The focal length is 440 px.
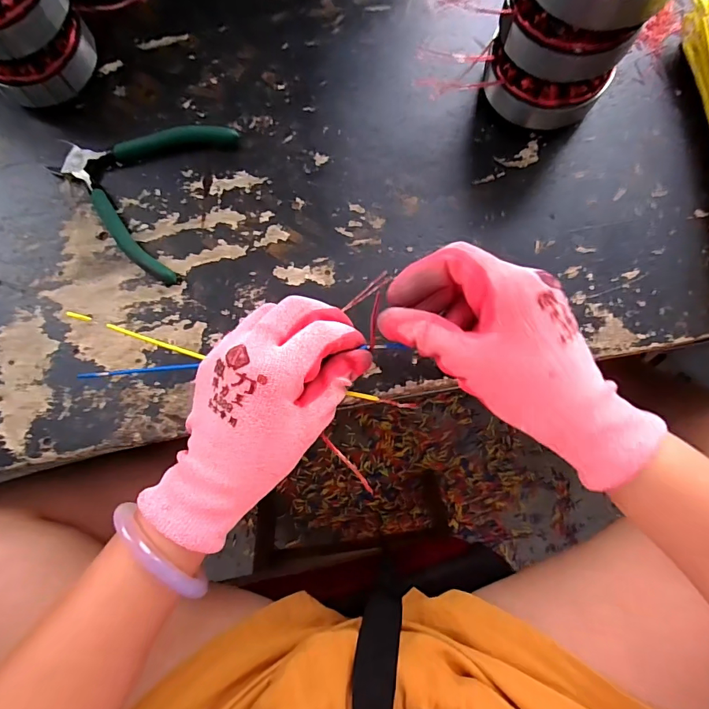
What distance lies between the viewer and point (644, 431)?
211 millimetres

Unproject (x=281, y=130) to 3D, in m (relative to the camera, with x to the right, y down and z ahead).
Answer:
(-0.060, -0.181, 0.356)

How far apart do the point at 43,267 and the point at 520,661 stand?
496mm

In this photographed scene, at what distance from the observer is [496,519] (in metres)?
0.841

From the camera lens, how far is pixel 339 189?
347 millimetres

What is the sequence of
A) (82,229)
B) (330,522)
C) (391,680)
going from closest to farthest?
(391,680) → (82,229) → (330,522)

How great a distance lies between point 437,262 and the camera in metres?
0.240

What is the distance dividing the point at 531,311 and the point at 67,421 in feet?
1.055

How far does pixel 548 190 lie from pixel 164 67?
13.00 inches

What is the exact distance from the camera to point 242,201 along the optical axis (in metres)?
0.346

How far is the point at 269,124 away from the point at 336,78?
0.223 feet

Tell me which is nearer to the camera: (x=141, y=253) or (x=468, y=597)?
(x=141, y=253)

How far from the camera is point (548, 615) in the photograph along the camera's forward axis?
1.194 feet

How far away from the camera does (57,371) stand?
32.1 cm

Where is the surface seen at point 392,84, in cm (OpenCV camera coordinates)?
(3.0, -21.9, 36.2)

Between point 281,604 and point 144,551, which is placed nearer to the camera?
point 144,551

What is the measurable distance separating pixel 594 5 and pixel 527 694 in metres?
0.466

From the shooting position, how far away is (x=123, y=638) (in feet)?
0.750

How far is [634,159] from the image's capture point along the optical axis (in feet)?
1.133

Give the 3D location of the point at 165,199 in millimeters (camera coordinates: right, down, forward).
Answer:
(-152, -124, 347)

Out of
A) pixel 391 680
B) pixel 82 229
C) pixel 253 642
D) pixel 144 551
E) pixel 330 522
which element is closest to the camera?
pixel 144 551

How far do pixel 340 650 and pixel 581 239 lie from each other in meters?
0.367

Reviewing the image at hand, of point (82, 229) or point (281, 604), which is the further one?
point (281, 604)
